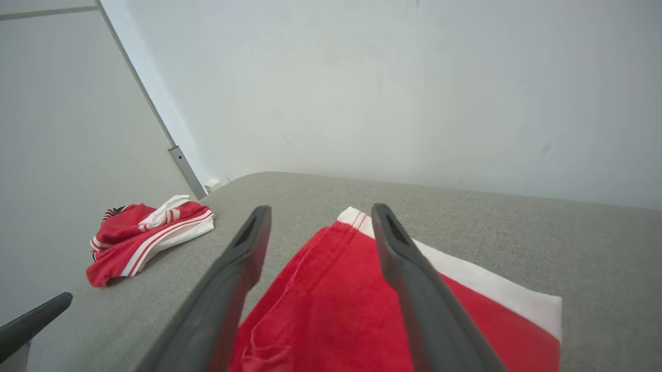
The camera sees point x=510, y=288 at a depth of 0.194 m.
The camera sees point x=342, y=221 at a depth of 0.317 m.
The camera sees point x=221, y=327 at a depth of 0.062 m.
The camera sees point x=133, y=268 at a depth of 0.342 m.
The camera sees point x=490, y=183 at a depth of 0.448 m.
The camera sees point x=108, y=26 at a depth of 0.816 m.
